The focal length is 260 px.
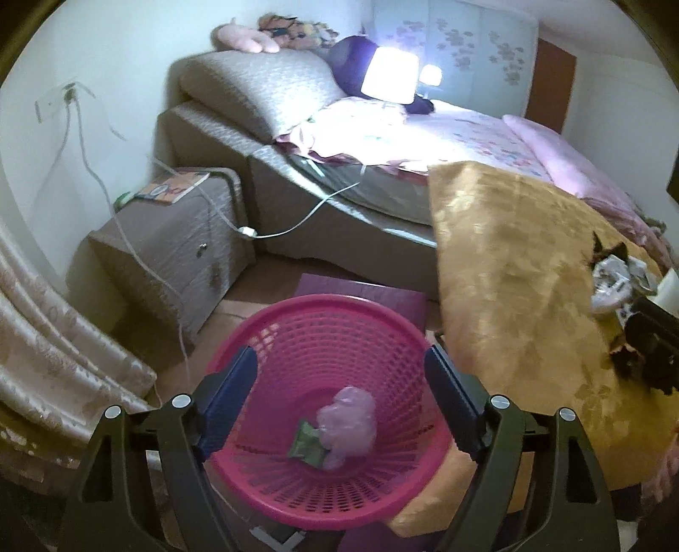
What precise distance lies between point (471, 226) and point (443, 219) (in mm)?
52

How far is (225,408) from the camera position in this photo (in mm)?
77

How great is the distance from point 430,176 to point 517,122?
5.867 ft

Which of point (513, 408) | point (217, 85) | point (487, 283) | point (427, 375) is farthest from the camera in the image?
point (217, 85)

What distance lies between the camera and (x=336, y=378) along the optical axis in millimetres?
332

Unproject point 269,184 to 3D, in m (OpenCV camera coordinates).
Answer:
(-0.231, -0.324, 0.806)

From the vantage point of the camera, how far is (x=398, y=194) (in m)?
0.768

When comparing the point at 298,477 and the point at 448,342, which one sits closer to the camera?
the point at 448,342

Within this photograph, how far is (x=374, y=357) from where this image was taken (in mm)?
277

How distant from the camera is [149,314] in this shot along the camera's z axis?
751 mm

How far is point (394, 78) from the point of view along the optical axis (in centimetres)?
61.5

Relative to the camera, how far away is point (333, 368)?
0.314 meters

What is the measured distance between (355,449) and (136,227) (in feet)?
2.468

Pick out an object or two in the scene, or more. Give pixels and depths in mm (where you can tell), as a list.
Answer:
- grey-brown bedside cabinet [170,255]: 610 mm
- golden-yellow patterned blanket [522,272]: 204 mm
- small green wrapper [307,444]: 294 mm
- round pink plastic mesh basket [327,408]
- lit white lamp [388,81]: 622 mm
- crumpled pale purple plastic bag [348,425]: 279 mm

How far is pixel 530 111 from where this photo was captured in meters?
2.233

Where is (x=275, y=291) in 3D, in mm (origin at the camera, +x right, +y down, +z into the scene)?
(-238, 35, 963)

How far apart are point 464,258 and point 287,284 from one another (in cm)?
81.0
